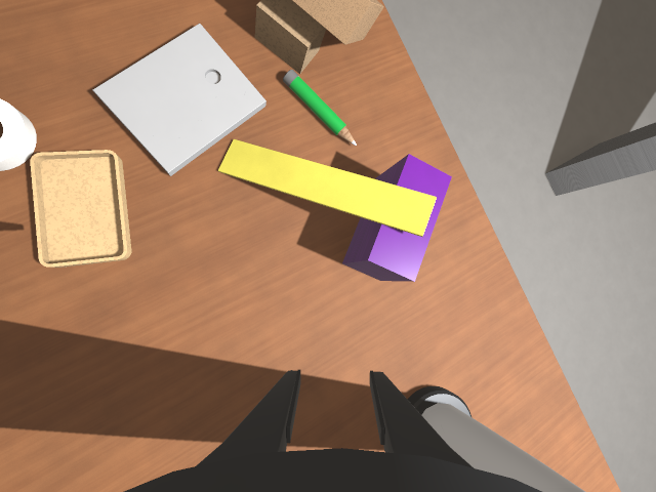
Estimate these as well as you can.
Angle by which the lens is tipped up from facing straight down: 15 deg
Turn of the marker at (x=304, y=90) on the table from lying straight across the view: 42 deg
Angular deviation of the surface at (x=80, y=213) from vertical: 90 deg
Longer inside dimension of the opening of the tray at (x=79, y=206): 10.4 cm
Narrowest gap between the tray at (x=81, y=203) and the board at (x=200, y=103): 2.5 cm
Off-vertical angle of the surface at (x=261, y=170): 63 deg
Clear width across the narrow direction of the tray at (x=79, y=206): 6.8 cm
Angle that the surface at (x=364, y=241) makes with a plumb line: 0 deg
